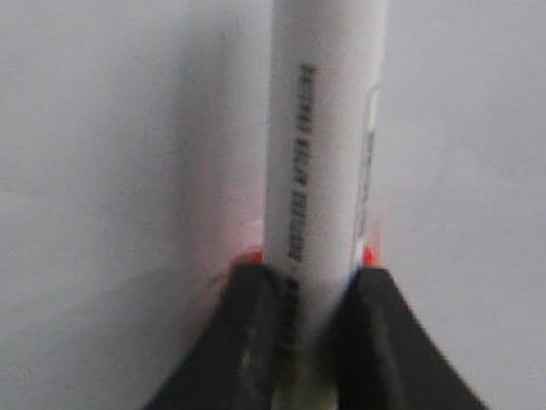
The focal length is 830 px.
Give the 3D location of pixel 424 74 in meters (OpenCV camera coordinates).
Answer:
(0.026, -0.023, 0.142)

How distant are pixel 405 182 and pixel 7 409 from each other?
0.078m

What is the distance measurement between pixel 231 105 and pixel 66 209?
2.9 centimetres

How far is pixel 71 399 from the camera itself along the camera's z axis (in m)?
0.150

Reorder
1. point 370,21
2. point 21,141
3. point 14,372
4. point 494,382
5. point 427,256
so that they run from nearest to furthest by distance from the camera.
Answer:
point 370,21, point 21,141, point 14,372, point 427,256, point 494,382

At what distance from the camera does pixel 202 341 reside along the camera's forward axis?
0.093 m

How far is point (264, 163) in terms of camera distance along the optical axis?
13.8 cm

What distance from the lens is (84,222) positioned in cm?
13.1

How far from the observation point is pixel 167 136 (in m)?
0.128

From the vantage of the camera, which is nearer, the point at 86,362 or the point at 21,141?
the point at 21,141

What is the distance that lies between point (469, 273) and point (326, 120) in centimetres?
8.5

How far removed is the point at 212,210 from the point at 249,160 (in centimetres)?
1.1

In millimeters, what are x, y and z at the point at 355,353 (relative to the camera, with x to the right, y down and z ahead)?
(10, 17, 99)

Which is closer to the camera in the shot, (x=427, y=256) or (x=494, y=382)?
(x=427, y=256)

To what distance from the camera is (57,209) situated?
12.8 cm

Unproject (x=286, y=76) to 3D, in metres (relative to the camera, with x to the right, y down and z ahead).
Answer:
(0.002, -0.015, 0.099)

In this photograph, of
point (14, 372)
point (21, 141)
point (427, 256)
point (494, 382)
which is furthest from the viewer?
point (494, 382)

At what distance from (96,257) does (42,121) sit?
26 mm

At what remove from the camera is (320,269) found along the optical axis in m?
0.110

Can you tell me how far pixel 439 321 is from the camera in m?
0.177

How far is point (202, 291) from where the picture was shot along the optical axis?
0.487ft

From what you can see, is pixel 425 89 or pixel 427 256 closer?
pixel 425 89
